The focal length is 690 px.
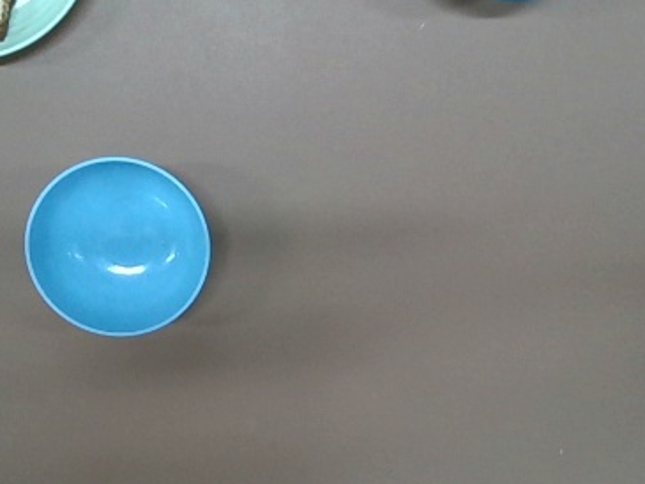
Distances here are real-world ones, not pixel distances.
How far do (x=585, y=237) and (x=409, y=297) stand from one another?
157 mm

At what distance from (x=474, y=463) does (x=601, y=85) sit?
1.120 ft

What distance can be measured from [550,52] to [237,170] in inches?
10.44

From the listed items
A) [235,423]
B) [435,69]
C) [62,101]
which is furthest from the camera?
[235,423]

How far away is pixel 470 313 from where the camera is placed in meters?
0.596

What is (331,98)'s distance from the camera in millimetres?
541

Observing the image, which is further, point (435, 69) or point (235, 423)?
point (235, 423)

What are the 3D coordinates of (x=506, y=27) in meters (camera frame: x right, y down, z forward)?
(0.143, -0.168, 0.551)

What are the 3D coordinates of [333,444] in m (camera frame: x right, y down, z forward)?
(0.008, 0.178, 0.602)

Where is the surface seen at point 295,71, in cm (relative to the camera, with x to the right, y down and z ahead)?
(-2.1, -13.2, 53.3)

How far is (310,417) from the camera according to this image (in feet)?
1.948

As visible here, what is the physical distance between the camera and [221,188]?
0.543 metres

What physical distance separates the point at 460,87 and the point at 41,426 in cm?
44.5

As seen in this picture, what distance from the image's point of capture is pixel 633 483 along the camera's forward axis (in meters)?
0.654

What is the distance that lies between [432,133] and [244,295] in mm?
201

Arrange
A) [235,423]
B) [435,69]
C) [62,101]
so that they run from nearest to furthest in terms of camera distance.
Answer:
[62,101], [435,69], [235,423]

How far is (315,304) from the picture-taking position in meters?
0.574

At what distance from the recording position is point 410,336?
0.592m

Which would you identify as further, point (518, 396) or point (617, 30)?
point (518, 396)

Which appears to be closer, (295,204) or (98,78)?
(98,78)

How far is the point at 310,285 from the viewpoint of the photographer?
570mm

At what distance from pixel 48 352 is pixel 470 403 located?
1.199 feet

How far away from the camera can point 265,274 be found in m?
0.562
